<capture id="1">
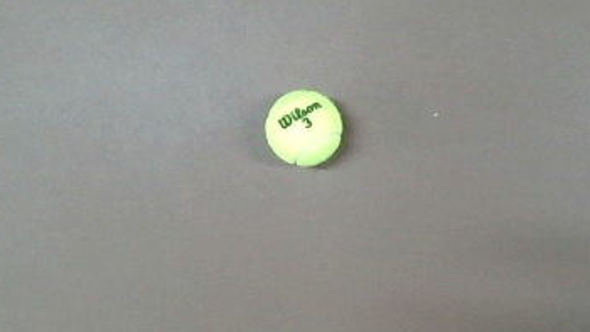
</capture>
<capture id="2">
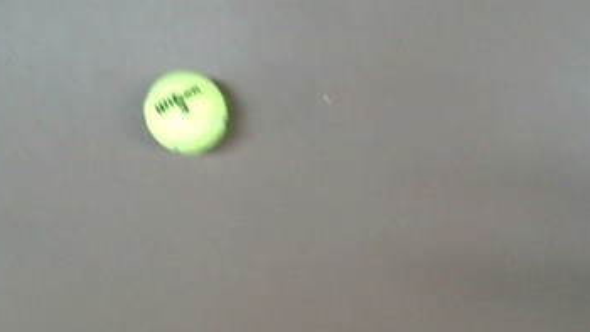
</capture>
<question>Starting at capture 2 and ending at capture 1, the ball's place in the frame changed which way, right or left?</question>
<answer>Right</answer>
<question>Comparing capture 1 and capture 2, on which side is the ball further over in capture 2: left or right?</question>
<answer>Left</answer>
